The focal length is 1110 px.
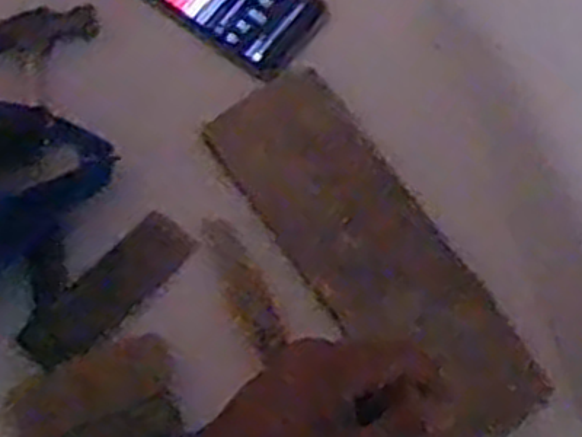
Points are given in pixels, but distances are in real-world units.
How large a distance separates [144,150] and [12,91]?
4.28 inches

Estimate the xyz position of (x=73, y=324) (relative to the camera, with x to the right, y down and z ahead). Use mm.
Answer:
(-148, 72, 767)

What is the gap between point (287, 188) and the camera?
79.5 centimetres

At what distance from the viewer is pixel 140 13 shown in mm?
849

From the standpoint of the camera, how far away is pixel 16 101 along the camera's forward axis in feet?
2.62

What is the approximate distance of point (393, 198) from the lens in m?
0.79

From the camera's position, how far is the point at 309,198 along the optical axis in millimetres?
793

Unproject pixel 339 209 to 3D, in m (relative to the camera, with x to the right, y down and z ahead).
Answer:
(0.035, -0.007, 0.791)

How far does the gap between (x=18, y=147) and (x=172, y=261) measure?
13.1cm

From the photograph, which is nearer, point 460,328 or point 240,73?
point 460,328

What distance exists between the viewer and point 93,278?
2.540ft

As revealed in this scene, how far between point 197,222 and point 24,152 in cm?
12.8

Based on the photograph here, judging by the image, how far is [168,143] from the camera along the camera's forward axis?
0.80m

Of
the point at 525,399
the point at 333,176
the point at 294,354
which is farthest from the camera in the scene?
the point at 333,176

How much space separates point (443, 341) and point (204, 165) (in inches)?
8.27

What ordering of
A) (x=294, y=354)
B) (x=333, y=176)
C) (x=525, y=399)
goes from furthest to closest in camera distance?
(x=333, y=176) > (x=525, y=399) > (x=294, y=354)

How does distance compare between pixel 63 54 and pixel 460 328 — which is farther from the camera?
pixel 63 54

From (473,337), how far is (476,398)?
4.1 centimetres

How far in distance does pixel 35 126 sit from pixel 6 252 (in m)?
0.09

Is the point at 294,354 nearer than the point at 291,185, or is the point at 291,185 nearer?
the point at 294,354

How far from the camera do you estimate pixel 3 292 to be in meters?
0.76

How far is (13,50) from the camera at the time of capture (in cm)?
82.8

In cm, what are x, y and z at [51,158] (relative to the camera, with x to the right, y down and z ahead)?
(-16.5, -4.2, 77.2)
